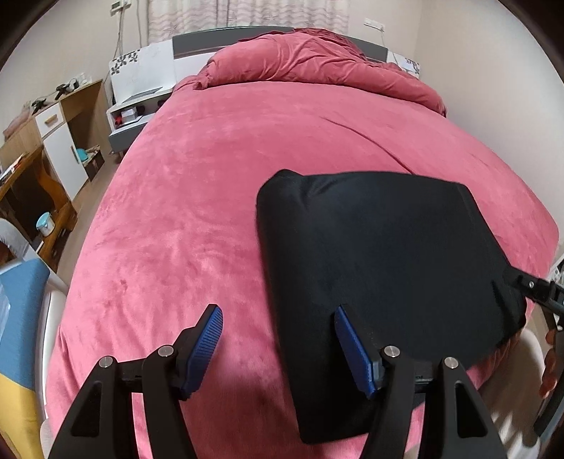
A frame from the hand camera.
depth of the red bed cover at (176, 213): 0.254 m.
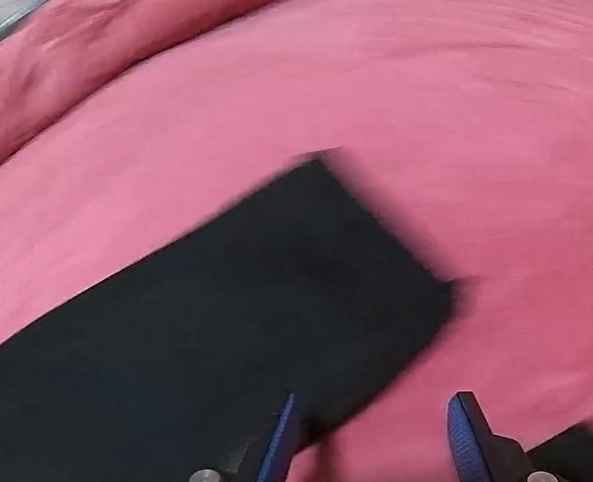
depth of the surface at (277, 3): 0.909 m.
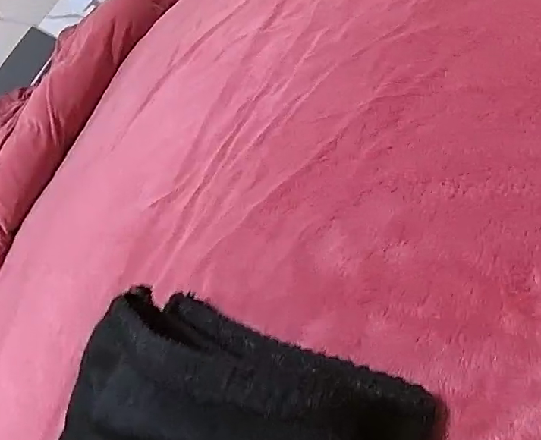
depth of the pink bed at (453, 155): 0.147 m.
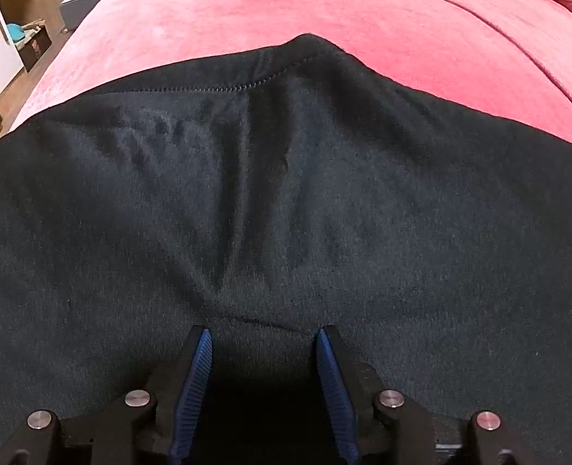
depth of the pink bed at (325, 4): 0.291 m.
